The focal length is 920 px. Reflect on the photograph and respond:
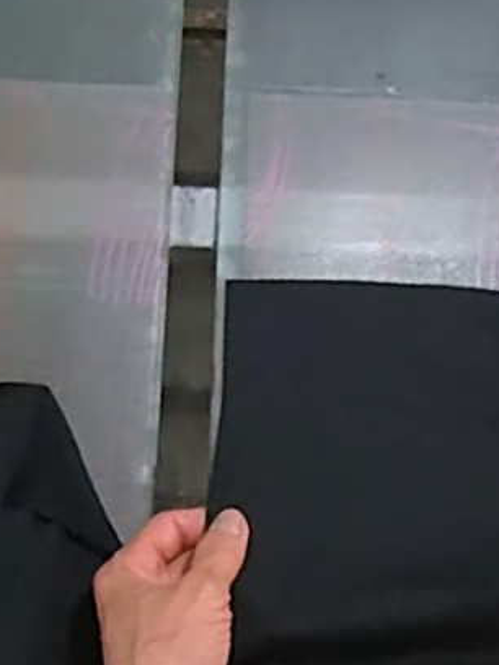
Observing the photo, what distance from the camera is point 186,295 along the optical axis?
55.6 cm

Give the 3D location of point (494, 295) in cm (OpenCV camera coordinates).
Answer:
(14.0, -2.1, 52.7)

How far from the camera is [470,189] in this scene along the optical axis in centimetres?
54.5

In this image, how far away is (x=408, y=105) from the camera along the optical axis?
1.821 feet

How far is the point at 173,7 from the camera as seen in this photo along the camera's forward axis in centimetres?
56.3

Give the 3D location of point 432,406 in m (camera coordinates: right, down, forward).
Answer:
(0.098, 0.040, 0.497)

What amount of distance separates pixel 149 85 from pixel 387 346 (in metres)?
0.209

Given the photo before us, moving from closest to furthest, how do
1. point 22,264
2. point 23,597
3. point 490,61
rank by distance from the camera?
1. point 23,597
2. point 22,264
3. point 490,61

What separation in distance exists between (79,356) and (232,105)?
178 millimetres

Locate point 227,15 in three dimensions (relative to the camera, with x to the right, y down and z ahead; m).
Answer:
(-0.014, -0.196, 0.563)

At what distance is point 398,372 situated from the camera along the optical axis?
1.654 feet

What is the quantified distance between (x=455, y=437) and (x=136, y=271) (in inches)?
7.75

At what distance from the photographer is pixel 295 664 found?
0.462 meters

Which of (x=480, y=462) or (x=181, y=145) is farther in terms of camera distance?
(x=181, y=145)

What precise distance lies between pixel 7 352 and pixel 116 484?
3.70 inches

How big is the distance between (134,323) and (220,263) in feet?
0.198

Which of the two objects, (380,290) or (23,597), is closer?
(23,597)

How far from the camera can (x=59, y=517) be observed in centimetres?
47.6

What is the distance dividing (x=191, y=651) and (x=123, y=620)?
37 millimetres

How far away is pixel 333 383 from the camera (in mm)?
499

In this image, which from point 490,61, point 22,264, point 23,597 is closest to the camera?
point 23,597

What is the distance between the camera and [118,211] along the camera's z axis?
526 mm

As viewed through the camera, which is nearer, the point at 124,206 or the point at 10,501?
the point at 10,501
